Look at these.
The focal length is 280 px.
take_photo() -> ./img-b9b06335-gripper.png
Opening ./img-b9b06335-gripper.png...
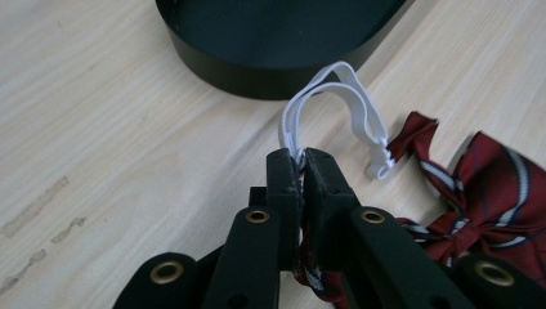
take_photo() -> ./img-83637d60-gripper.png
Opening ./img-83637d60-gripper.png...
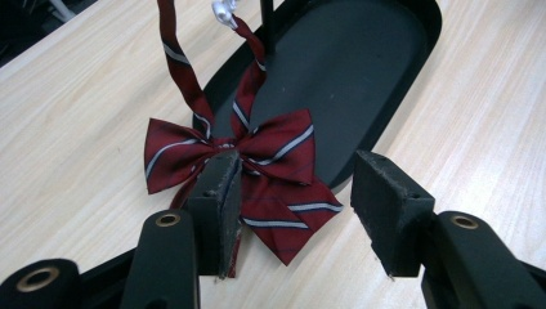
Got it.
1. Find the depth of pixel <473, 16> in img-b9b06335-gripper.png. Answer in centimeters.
20.6 cm
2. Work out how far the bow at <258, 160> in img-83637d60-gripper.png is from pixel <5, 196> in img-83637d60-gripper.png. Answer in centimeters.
24.1 cm
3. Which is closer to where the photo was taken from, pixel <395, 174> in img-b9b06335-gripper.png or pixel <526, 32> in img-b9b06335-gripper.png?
pixel <395, 174> in img-b9b06335-gripper.png
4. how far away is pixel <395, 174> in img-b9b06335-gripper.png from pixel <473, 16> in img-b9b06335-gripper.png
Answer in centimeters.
14.8 cm
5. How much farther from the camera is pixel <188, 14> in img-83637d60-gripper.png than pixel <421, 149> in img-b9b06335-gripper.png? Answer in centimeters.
18.9 cm
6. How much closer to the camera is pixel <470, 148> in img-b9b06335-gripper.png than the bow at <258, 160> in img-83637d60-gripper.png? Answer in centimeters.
4.9 cm
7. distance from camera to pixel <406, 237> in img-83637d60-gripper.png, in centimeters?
7.5 cm
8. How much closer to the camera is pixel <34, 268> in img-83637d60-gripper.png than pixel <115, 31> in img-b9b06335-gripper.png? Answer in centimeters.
14.6 cm
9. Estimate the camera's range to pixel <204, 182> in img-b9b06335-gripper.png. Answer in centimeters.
15.5 cm
